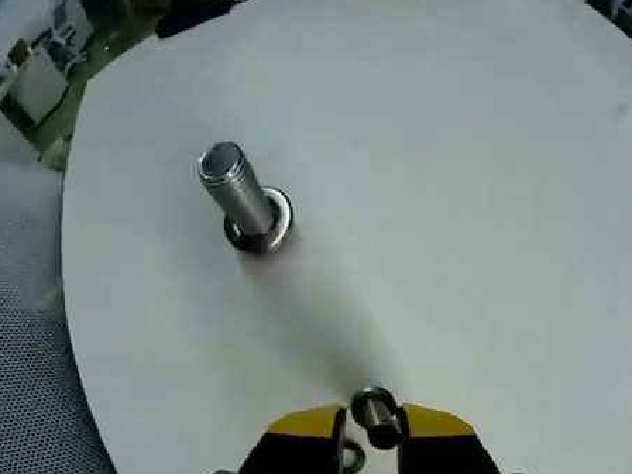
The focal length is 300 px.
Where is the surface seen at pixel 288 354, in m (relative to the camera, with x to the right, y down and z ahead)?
(-0.014, 0.056, 0.136)

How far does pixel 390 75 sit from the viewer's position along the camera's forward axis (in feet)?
0.677

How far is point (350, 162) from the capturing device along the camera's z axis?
17.4 cm

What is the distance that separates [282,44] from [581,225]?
29.0 cm

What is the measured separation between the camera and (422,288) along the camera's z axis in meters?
0.141

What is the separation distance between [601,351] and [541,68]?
28.0cm

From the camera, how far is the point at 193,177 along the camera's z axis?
187 mm

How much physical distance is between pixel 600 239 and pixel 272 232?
8.43 inches

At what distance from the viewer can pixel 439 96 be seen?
0.193m

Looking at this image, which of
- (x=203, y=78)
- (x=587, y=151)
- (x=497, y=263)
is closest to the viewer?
(x=497, y=263)

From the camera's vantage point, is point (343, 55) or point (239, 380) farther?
point (343, 55)

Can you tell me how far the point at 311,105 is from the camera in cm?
19.9

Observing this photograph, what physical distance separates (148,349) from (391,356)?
13.6 centimetres

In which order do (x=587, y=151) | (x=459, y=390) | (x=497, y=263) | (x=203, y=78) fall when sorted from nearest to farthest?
(x=459, y=390)
(x=497, y=263)
(x=587, y=151)
(x=203, y=78)

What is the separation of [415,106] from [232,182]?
0.149 m

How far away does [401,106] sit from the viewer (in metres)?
0.191

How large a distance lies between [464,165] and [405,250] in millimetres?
72

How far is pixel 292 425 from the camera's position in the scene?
3.22 inches

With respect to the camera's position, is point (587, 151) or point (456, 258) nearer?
point (456, 258)

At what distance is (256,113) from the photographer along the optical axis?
203mm

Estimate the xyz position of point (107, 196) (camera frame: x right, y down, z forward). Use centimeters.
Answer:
(-16.8, -3.8, 19.7)

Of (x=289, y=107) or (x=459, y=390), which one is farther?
(x=289, y=107)

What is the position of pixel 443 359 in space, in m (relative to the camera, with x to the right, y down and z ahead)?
(0.061, 0.058, 0.126)
